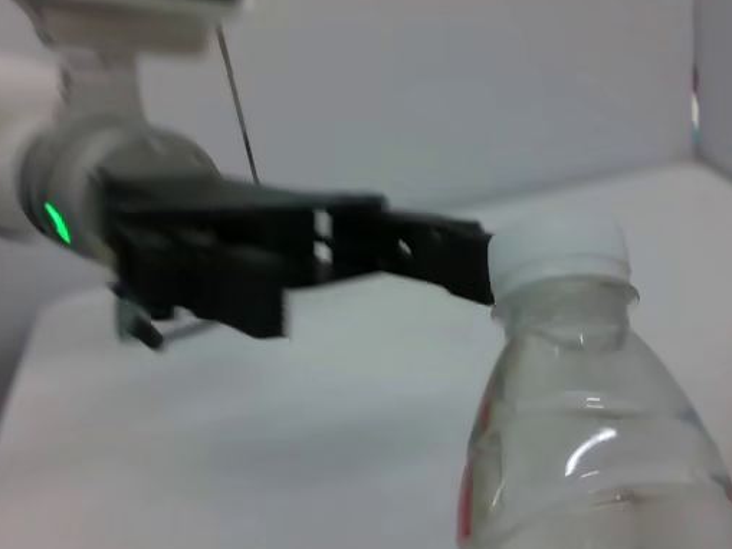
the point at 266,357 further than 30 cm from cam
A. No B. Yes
B

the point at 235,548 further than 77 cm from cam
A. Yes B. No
B

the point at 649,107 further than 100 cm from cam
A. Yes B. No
B

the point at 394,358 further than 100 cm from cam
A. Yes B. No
B

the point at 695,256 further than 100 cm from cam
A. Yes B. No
B

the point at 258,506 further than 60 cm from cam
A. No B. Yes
A

